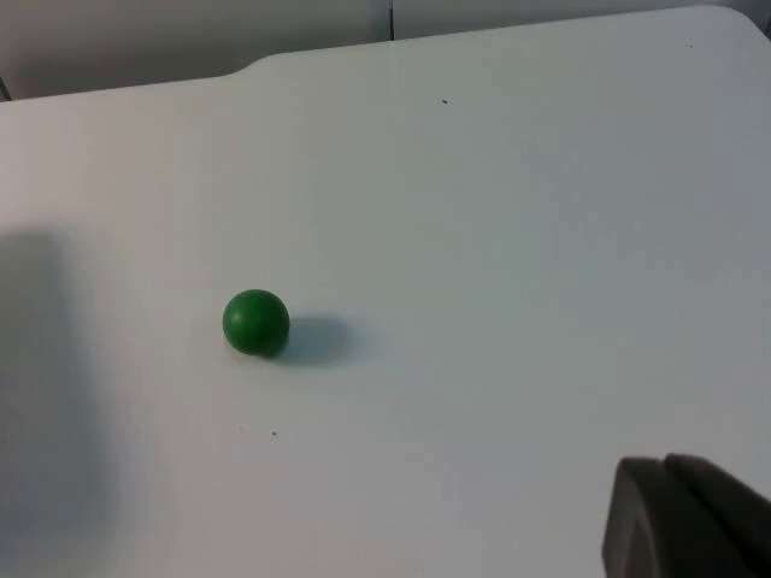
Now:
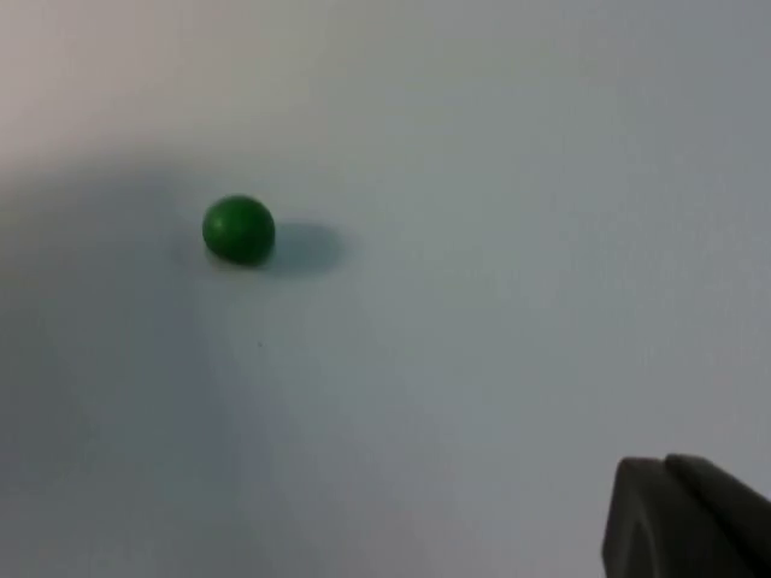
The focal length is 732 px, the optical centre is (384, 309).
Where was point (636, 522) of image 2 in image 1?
on the gripper
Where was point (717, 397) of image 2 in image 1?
hidden
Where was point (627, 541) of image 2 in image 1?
on the gripper
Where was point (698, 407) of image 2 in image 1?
hidden
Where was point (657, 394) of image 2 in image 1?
hidden
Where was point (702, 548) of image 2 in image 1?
on the gripper
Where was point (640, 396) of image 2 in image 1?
hidden
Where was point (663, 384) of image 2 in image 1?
hidden
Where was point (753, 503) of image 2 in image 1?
on the gripper
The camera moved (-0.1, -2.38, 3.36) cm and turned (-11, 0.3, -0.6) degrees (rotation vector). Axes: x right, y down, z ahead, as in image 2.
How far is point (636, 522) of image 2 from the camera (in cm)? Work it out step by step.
Same point in image 1: it moves with the camera, so can't triangulate
Estimated depth ≈ 10.6 cm
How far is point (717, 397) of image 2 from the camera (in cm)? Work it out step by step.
Same point in image 1: hidden, so can't triangulate
Estimated depth ≈ 33.0 cm
